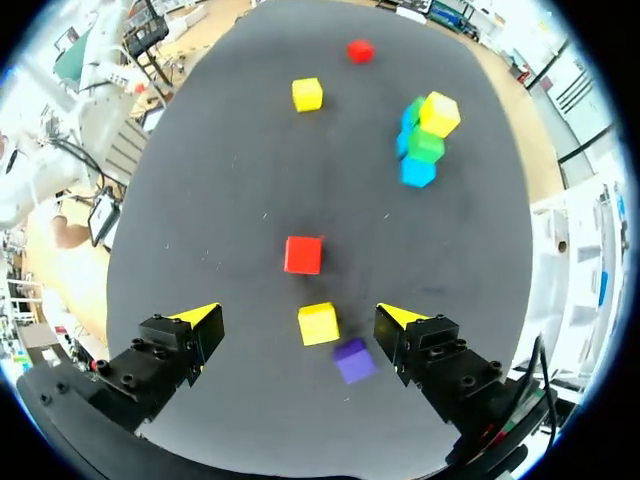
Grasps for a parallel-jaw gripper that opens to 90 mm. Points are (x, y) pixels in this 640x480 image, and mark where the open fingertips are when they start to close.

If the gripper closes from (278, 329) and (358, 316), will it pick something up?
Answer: Yes

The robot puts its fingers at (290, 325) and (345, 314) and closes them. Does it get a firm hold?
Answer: Yes

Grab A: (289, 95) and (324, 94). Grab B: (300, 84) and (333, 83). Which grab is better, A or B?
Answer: A

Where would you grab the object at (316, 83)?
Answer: [[285, 102], [327, 96]]

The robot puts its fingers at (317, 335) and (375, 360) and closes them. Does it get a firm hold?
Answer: No

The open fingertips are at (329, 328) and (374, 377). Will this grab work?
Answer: No

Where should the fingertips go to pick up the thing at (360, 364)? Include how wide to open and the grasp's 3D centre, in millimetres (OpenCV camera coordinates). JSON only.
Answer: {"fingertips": [[328, 367], [375, 344]], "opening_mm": 53, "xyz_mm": [46, 126, 186]}

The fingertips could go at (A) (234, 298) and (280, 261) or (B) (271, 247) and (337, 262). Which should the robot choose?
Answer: B

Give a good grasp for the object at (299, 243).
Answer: [[277, 255], [329, 257]]

